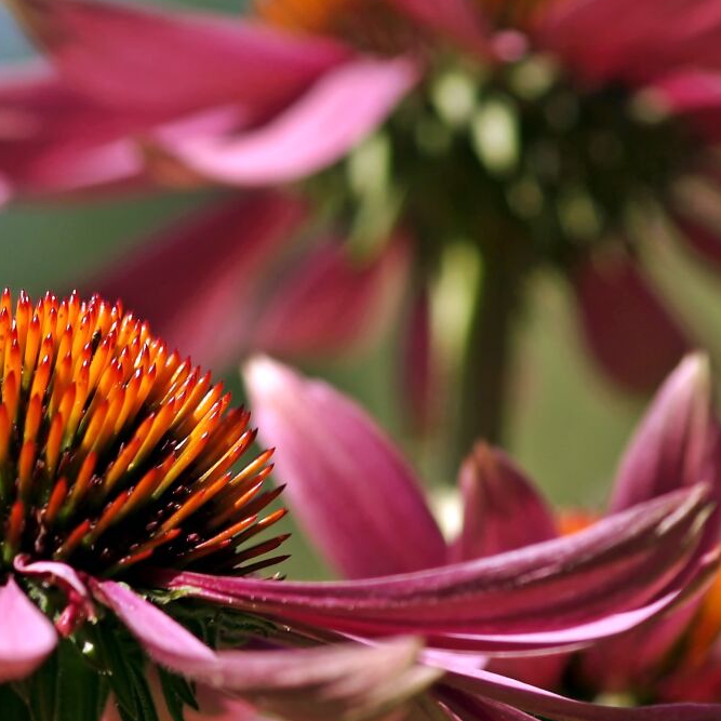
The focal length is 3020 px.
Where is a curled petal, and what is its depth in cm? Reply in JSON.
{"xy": [502, 587], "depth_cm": 19.6}
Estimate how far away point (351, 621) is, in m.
0.201
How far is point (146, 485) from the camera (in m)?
0.206
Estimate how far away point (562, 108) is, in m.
0.291
